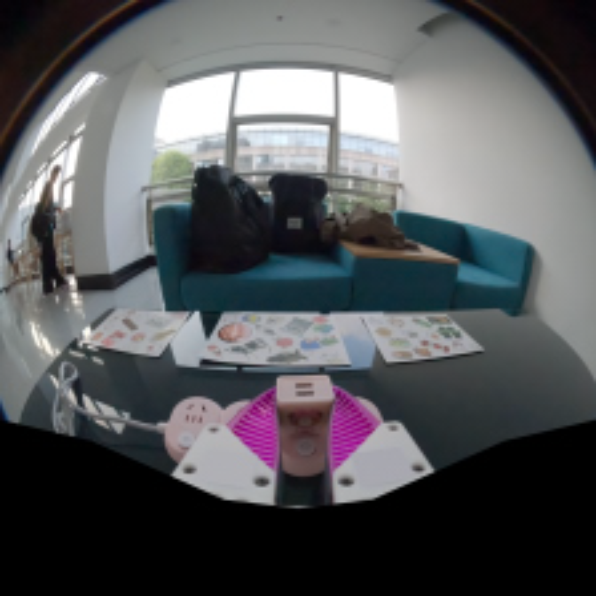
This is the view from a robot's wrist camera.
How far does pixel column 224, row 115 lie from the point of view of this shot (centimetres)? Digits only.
224.6
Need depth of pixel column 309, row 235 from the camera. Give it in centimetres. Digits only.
110.2
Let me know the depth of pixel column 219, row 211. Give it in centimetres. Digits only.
71.2
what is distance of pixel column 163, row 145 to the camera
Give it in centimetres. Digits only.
231.5
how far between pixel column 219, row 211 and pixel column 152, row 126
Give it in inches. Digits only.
121.1
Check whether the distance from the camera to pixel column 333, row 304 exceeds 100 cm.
no
